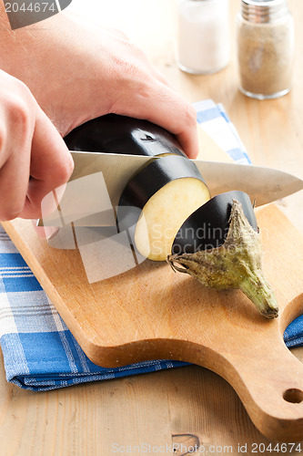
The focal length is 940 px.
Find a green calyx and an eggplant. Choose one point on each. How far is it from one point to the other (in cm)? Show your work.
Green calyx: pixel (232, 264), depth ≈ 61.9 cm
Eggplant: pixel (181, 211), depth ≈ 65.5 cm
Gap in the image plane ≈ 4.8 cm
Depth gap = 65.5 − 61.9 = 3.6 cm
Total distance = √(gap in the image plane² + depth gap²) = √(4.8² + 3.6²) = 6.0 cm
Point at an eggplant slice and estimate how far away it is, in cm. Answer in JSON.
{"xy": [161, 203], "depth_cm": 64.9}
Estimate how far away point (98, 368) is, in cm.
61.9
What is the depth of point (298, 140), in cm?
82.9
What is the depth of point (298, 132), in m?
0.841
